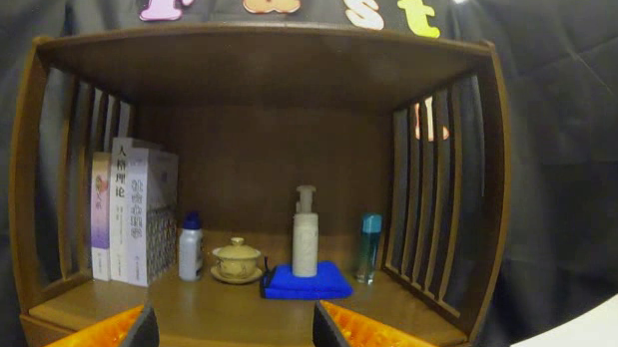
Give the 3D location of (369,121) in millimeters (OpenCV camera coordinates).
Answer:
(131, -123, 672)

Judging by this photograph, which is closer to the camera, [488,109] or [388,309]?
[488,109]

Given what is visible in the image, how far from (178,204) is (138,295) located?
0.250 m

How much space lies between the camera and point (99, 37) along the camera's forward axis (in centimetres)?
27.0

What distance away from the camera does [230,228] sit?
2.060 feet

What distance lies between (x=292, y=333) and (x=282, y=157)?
1.283ft

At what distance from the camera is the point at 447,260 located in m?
0.422

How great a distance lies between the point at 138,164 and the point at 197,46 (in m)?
0.231

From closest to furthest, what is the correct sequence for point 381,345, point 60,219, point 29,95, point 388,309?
point 381,345, point 29,95, point 60,219, point 388,309

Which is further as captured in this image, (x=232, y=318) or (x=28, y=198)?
(x=232, y=318)

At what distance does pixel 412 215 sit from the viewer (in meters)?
0.556

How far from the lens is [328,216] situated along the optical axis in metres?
0.658

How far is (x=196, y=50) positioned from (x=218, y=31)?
5.7 centimetres

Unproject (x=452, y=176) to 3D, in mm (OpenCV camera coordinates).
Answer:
(206, 6, 433)

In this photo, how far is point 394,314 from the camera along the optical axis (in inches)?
16.57

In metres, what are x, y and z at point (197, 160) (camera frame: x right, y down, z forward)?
(-0.221, -0.031, 0.621)

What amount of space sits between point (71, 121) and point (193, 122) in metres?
0.284

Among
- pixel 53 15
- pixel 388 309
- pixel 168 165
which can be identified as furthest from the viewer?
pixel 53 15

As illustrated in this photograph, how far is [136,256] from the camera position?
434 millimetres

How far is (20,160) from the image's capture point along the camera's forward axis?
251 millimetres

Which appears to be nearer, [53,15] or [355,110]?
[355,110]

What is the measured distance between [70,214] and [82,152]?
0.361 ft

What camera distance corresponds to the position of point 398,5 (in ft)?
4.091
